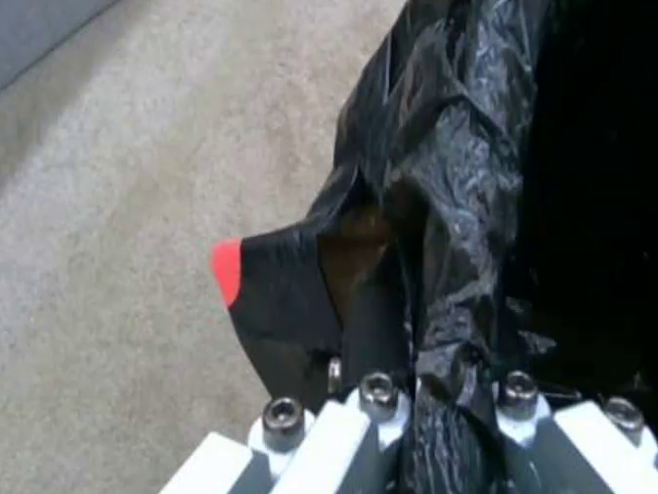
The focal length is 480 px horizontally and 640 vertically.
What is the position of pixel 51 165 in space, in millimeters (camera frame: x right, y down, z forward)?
(-277, -61, 509)

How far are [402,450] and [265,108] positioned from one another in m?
0.50

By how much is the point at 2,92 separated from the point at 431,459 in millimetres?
608

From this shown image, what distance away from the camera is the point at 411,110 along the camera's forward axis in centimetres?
11.5

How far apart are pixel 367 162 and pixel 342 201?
0.038 feet

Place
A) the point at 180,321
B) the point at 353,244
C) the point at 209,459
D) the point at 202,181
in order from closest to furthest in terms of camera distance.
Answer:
1. the point at 209,459
2. the point at 353,244
3. the point at 180,321
4. the point at 202,181

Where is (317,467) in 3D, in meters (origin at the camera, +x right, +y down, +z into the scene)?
(-0.002, 0.026, 0.076)

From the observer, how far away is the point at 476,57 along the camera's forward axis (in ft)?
0.37

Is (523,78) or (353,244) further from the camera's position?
(353,244)

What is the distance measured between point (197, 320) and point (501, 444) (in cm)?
38.4

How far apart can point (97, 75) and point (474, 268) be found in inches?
22.37

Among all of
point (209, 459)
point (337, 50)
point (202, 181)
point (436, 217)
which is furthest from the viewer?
point (337, 50)

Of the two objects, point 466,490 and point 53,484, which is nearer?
point 466,490

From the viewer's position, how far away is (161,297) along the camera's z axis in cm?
44.8

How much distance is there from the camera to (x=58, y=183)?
49.9 cm

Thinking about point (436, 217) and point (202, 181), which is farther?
point (202, 181)

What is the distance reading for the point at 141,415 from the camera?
402mm

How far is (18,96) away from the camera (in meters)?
0.55

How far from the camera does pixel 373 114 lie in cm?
13.8

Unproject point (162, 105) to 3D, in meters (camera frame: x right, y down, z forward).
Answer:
(-0.181, -0.117, 0.551)

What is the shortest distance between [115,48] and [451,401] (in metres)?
0.60

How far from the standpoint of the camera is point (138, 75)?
0.57m

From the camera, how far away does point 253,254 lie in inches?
6.63
